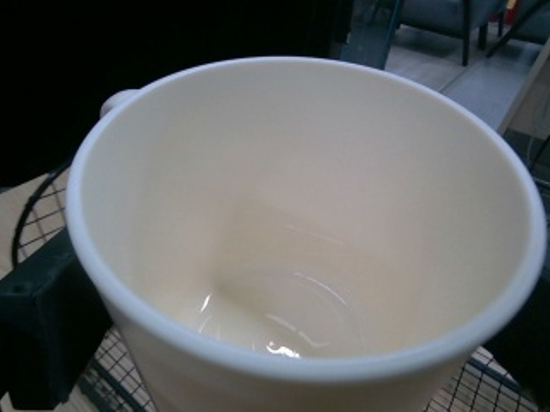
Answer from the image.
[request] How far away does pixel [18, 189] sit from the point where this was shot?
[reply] 1.3 ft.
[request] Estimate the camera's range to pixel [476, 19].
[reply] 7.9 ft.
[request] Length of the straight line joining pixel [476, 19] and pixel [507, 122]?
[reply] 4.6 ft.
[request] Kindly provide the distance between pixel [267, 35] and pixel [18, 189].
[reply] 3.2 ft.
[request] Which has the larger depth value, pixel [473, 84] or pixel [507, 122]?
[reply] Pixel [473, 84].
